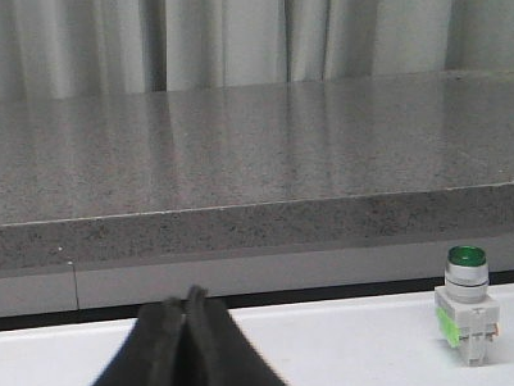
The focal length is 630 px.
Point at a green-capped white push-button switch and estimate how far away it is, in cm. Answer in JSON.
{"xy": [465, 319], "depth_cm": 43.6}
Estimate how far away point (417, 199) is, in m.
0.524
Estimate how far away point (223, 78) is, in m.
1.159
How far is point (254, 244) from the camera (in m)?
0.528
